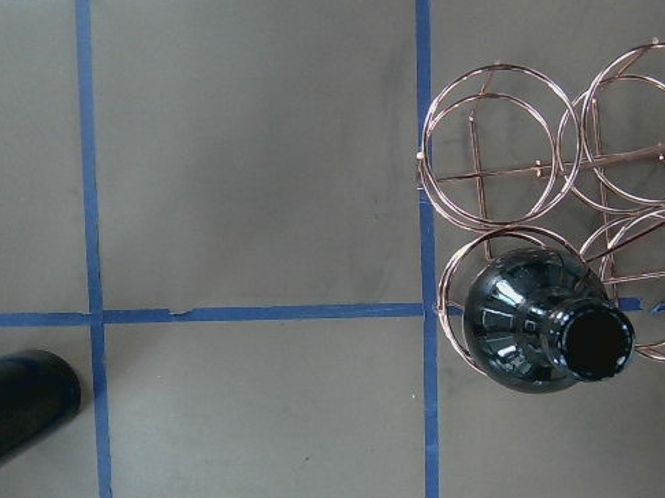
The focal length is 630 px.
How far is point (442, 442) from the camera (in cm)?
47.1
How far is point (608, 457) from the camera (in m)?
0.471
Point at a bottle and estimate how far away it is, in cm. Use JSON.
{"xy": [545, 331], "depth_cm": 22.8}
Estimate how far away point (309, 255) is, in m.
0.462
